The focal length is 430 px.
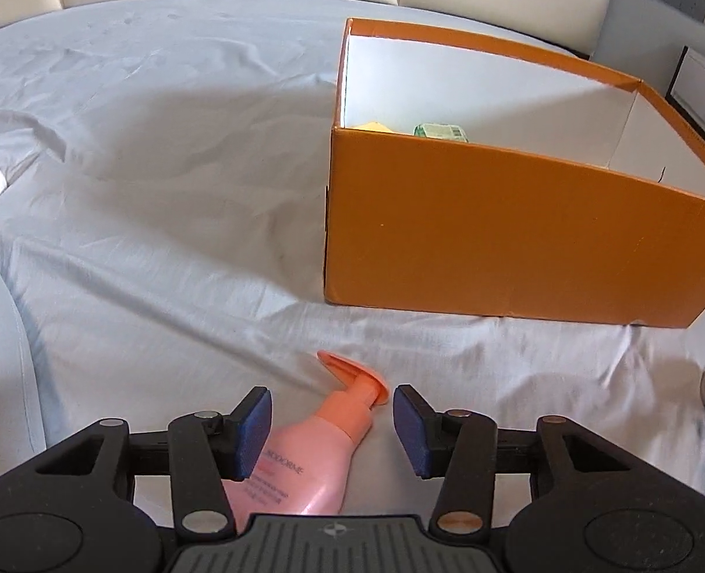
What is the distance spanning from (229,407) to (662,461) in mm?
266

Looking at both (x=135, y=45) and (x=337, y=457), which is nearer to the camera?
(x=337, y=457)

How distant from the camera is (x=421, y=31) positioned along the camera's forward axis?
32.2 cm

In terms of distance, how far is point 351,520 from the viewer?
0.06 meters

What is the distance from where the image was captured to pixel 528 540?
0.05 m

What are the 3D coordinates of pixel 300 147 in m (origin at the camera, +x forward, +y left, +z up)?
(0.378, 0.047, 0.126)

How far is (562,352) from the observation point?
255mm

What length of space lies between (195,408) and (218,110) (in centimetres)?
33.4

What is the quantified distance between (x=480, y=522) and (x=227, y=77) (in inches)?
21.66

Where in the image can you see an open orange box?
(517, 229)

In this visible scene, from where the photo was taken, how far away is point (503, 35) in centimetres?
75.3

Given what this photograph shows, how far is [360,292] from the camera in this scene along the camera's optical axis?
0.840ft

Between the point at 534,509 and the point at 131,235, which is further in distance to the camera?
the point at 131,235

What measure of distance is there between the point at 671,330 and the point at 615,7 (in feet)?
3.08

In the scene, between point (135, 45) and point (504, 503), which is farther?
point (135, 45)

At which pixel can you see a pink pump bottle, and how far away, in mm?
[314,451], 175 mm

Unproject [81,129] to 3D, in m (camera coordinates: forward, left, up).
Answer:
(0.391, 0.298, 0.176)

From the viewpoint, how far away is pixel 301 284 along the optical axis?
0.27 metres

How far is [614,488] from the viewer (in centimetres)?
6.2
